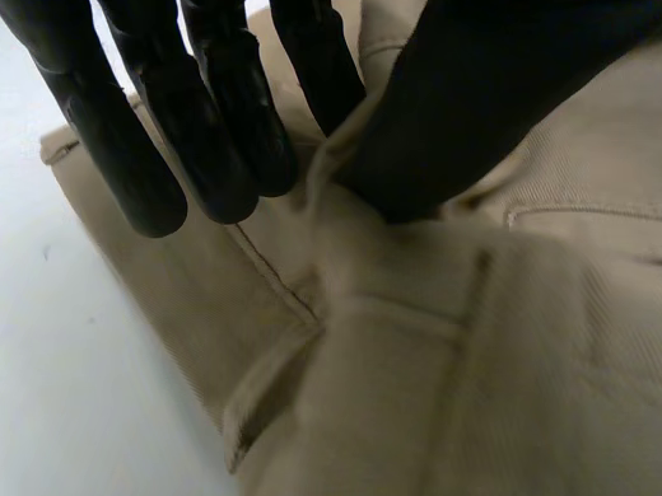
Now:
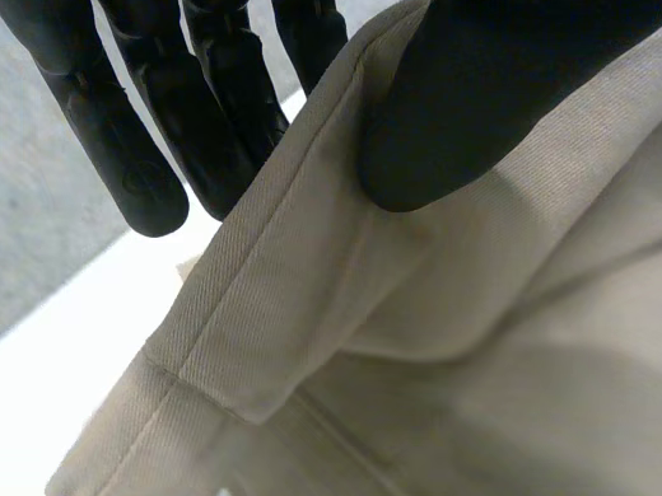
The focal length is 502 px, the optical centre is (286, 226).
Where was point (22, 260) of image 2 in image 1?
out of view
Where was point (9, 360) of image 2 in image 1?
out of view
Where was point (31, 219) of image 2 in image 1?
out of view
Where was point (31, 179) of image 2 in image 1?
out of view
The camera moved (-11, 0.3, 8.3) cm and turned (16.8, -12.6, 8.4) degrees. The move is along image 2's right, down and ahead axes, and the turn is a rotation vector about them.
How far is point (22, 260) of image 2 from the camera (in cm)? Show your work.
Same point in image 1: out of view, so can't triangulate
Estimated depth ~ 52.8 cm
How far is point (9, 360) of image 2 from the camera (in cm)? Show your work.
Same point in image 1: out of view, so can't triangulate
Estimated depth ~ 48.9 cm
